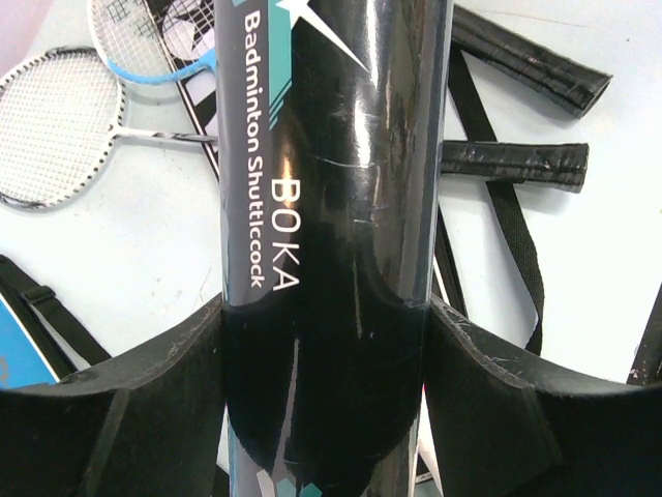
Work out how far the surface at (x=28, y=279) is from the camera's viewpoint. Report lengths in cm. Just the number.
41.0

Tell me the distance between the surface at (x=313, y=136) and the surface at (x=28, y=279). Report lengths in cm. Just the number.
44.9

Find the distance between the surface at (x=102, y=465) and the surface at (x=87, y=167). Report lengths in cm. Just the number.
43.6

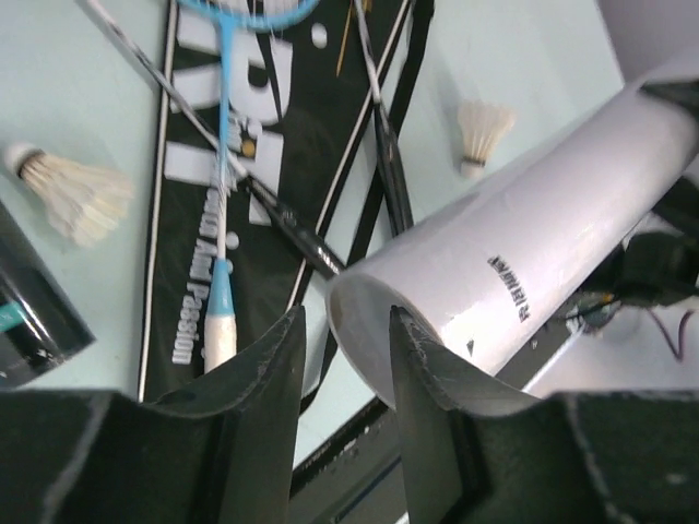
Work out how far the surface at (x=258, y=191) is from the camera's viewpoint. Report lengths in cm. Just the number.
38.2

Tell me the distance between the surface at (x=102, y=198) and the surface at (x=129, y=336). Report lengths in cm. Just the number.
11.7

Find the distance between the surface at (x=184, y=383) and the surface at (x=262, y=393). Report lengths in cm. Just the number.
32.2

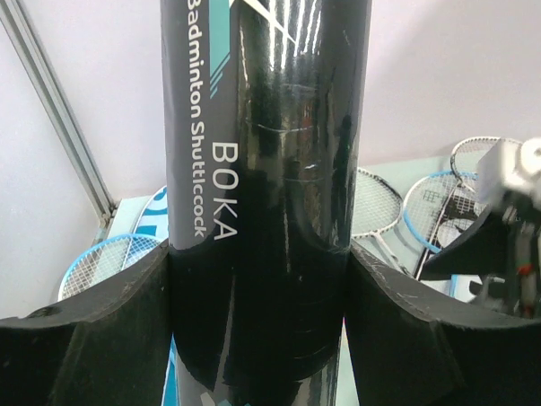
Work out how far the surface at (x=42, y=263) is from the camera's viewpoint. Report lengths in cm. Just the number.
54.0

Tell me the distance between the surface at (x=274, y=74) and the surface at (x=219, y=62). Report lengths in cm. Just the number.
1.4

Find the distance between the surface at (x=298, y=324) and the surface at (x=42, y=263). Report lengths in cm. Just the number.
57.3

